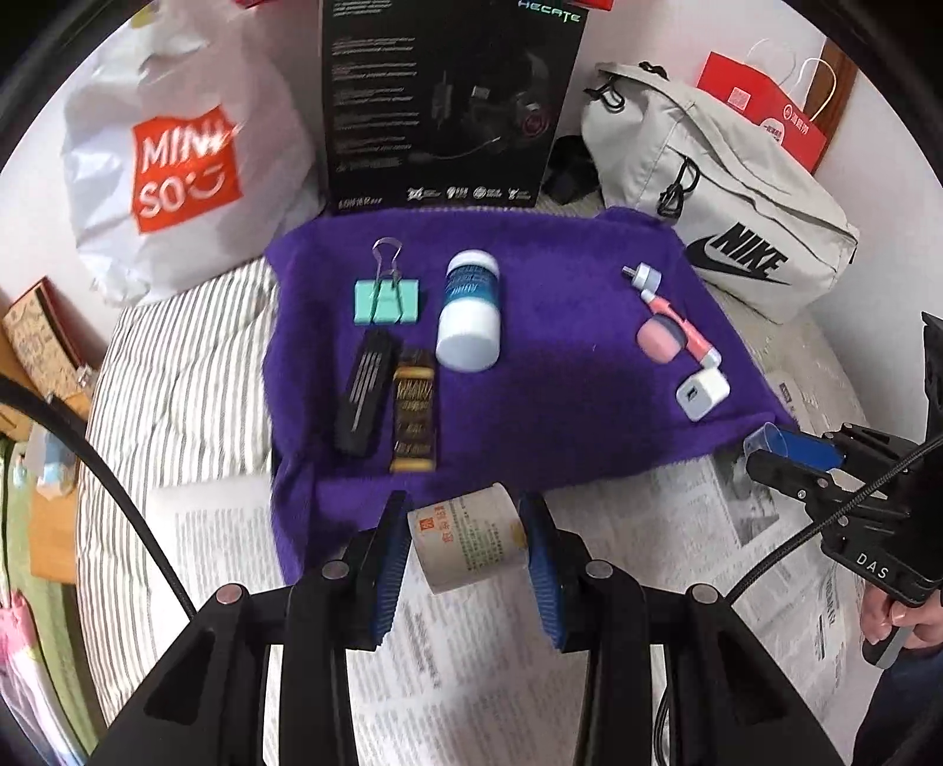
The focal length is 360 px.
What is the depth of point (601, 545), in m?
0.181
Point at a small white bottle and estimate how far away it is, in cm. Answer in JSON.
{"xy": [470, 320], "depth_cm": 19.6}
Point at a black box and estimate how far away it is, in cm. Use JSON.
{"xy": [437, 134], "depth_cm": 24.4}
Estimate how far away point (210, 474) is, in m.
0.174
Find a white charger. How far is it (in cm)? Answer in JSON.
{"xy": [705, 389], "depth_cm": 20.5}
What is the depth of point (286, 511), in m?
0.129
